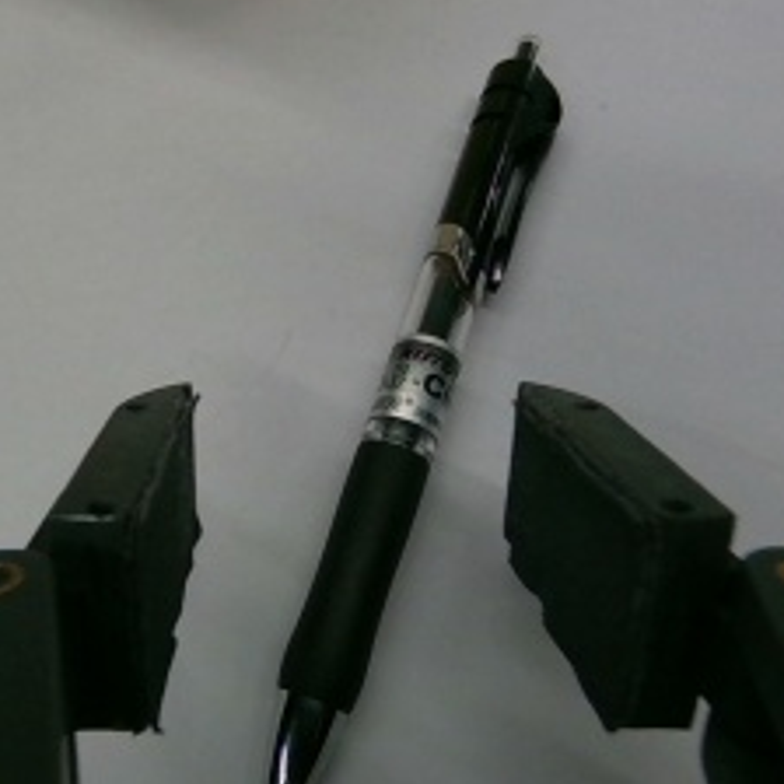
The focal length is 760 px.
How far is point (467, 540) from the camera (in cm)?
11.9
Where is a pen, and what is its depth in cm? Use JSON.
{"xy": [519, 110], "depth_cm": 14.5}
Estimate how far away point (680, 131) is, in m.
0.15
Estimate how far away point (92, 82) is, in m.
0.17
